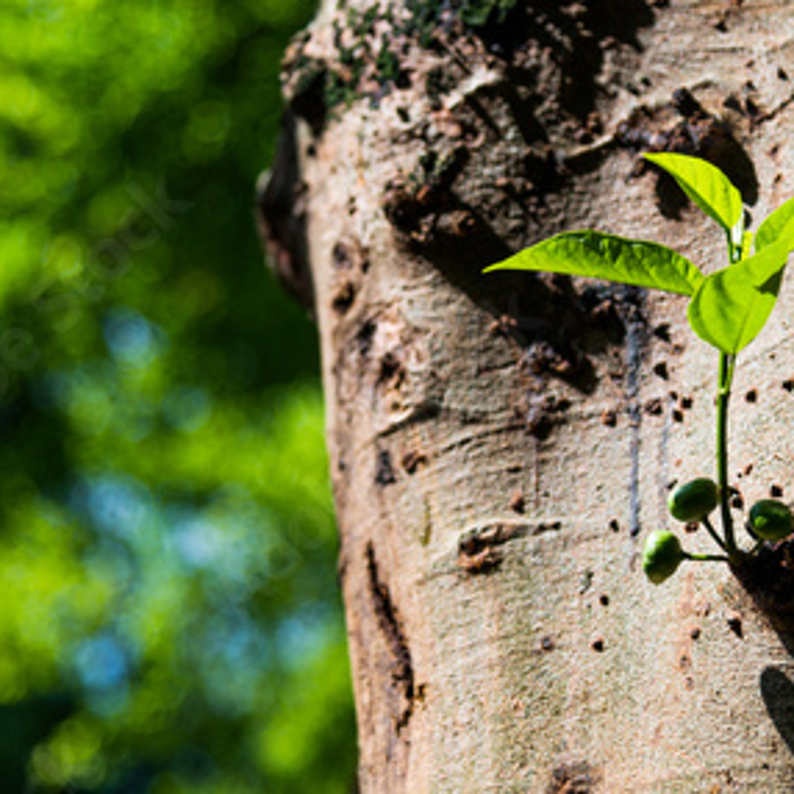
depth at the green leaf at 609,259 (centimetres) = 59
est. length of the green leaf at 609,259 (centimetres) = 7
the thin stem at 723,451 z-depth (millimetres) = 587
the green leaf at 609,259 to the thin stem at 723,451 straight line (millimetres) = 72
